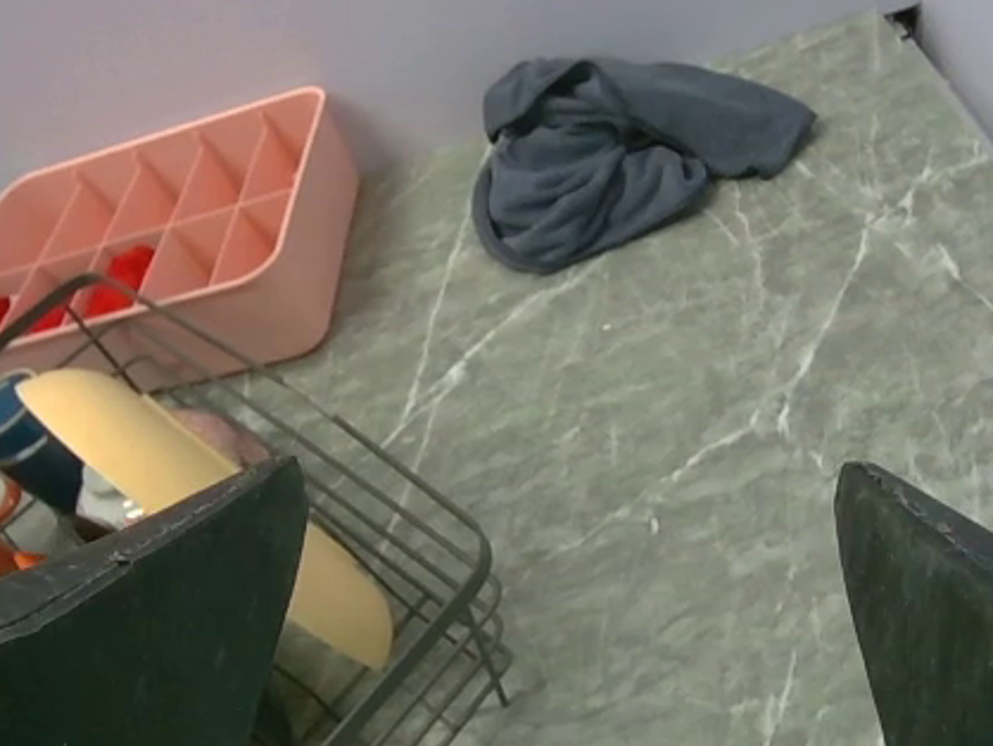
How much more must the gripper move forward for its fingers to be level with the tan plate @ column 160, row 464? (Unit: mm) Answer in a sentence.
Only counting the approach direction, the tan plate @ column 160, row 464 is forward of the fingertip plane by 108 mm.
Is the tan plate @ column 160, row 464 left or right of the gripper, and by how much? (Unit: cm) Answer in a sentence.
In the left-right direction, the tan plate @ column 160, row 464 is displaced from the claw by 15.6 cm left.
